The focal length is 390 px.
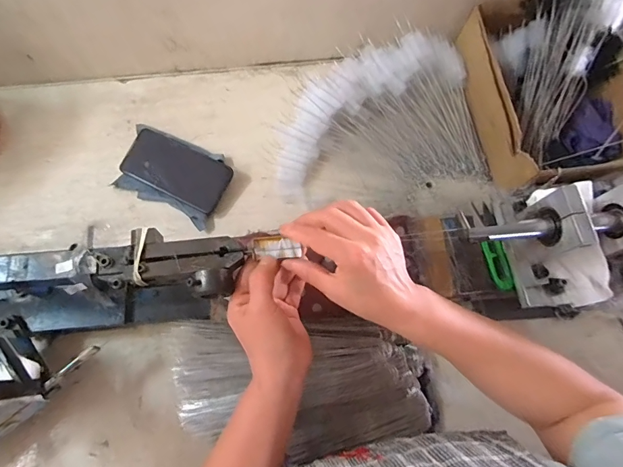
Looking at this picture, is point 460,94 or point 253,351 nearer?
point 253,351

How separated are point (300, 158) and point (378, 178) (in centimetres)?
11.9

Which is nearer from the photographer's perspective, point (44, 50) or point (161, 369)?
point (161, 369)

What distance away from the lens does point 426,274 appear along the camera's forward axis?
1.597 ft

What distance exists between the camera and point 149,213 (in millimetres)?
545

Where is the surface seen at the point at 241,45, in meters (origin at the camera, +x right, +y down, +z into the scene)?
(-0.112, -0.299, 0.605)

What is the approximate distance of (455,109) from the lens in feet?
1.991

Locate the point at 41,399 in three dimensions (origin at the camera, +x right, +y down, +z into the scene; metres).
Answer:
(-0.289, 0.177, 0.385)

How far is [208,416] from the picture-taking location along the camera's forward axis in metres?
0.448

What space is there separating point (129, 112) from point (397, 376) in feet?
1.818

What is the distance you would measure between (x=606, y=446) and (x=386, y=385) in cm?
21.2

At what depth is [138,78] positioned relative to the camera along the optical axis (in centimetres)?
62.0

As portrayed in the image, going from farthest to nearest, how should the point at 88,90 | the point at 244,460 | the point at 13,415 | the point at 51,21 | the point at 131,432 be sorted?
the point at 88,90
the point at 51,21
the point at 131,432
the point at 13,415
the point at 244,460

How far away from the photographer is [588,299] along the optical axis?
0.462m

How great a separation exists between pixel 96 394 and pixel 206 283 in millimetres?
258

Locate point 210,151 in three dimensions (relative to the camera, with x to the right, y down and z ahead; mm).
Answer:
(-158, -127, 585)

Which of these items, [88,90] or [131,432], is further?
[88,90]

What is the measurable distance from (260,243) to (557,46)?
0.514 metres

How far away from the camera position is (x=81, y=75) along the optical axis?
1.951ft

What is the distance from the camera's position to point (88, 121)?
590 millimetres

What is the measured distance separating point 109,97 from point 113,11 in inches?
5.32

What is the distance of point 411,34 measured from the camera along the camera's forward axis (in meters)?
0.586

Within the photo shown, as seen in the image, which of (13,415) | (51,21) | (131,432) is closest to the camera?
(13,415)
